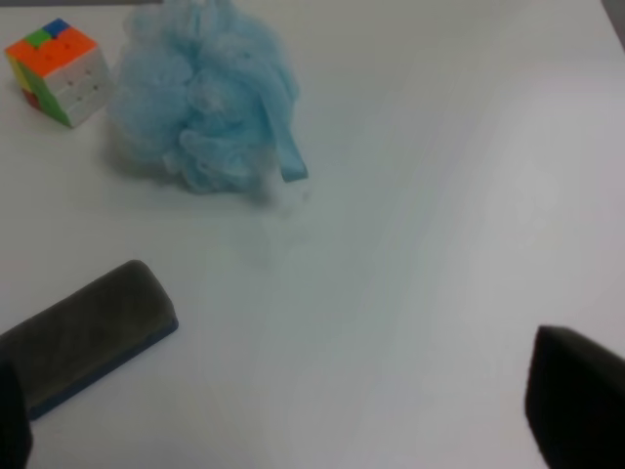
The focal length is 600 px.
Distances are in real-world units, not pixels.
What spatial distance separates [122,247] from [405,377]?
22.2cm

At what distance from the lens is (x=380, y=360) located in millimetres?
389

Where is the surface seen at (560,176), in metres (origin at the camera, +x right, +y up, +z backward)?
(0.190, 0.055, -0.475)

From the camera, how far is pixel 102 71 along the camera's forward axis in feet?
1.649

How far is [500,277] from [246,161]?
0.653ft

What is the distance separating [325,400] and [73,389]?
155mm

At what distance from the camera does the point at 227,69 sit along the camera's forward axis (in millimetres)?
394

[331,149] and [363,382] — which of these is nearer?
[363,382]

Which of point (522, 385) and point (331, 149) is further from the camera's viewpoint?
point (331, 149)

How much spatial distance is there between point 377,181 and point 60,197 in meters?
0.246

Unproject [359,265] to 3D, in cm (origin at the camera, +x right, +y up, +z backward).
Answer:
(3.0, -1.3, -42.9)

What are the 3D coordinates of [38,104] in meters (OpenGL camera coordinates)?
(-0.235, 0.120, -0.509)

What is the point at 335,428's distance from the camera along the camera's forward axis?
0.365 metres

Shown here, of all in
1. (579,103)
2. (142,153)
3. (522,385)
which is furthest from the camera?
(579,103)

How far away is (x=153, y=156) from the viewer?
443 millimetres

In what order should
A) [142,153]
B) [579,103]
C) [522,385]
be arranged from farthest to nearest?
[579,103], [142,153], [522,385]

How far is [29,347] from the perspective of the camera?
14.78 inches

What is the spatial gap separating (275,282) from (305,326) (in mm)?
40

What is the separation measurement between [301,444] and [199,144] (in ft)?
0.692

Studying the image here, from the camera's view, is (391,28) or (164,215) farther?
(391,28)

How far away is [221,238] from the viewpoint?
44.3 centimetres

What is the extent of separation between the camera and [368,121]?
509 mm

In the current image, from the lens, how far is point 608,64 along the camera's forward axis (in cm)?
54.7
